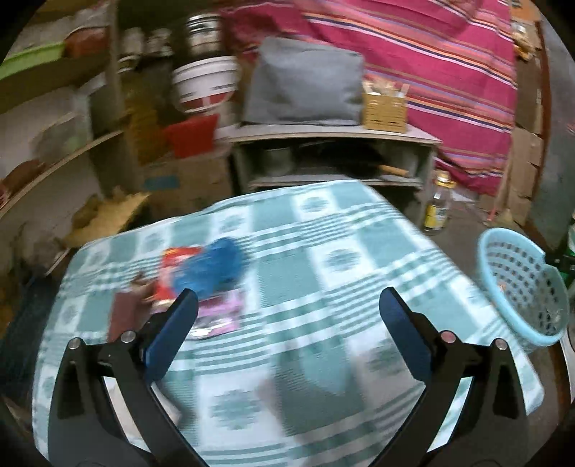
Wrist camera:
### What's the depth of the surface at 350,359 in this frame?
About 0.186 meters from the camera.

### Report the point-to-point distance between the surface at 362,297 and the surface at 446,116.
About 1.181 meters, straight-line.

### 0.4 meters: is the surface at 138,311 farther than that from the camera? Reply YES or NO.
NO

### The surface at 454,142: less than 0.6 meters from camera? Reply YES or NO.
NO

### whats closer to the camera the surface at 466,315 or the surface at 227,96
Going with the surface at 466,315.

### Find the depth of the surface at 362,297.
Maybe 0.245 meters.

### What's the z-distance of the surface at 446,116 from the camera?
That's 0.843 meters.

